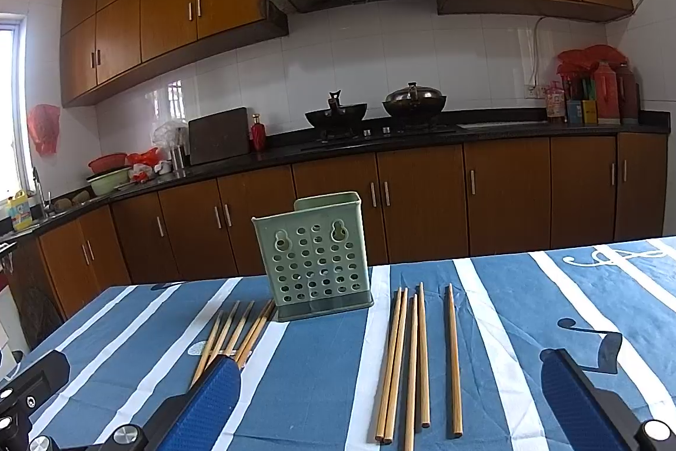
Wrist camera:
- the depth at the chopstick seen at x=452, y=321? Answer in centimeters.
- 41cm
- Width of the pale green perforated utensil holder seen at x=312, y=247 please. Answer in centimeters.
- 13cm
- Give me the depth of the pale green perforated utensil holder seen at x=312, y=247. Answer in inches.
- 17in
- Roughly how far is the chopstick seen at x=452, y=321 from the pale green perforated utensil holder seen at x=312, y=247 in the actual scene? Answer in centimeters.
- 19cm
